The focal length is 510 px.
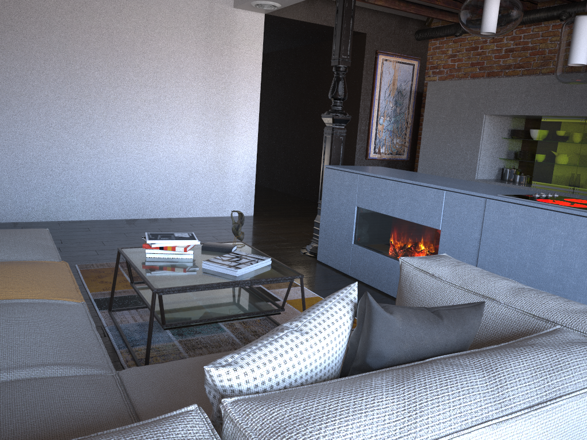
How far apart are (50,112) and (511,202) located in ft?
14.5

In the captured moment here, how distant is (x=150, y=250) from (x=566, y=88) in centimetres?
420

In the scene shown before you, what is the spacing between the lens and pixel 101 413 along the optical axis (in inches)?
51.4

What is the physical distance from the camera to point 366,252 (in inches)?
150

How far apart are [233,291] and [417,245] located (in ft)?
4.21

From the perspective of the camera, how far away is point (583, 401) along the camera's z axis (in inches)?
42.1

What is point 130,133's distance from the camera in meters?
5.49

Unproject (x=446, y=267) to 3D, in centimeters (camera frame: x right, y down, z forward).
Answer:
(58, 17, 194)

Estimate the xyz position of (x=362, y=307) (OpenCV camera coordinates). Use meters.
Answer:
(0.16, 0.19, 1.18)

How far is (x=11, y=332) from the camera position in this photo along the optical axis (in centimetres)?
165

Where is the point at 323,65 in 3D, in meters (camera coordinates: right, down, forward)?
(0.44, -2.38, 7.65)

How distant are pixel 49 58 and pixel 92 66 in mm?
396

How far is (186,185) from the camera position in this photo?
19.4 feet

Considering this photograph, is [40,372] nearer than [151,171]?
Yes

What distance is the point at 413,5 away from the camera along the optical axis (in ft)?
20.3

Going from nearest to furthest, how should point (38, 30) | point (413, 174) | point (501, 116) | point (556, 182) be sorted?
1. point (413, 174)
2. point (38, 30)
3. point (556, 182)
4. point (501, 116)

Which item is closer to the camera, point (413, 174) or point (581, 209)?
point (581, 209)

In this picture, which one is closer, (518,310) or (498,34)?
(518,310)

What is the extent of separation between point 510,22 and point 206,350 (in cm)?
248

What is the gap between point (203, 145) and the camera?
5922 millimetres

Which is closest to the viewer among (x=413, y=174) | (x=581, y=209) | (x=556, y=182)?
(x=581, y=209)

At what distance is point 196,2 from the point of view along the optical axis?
5.56 metres

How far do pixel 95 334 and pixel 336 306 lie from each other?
1039 mm
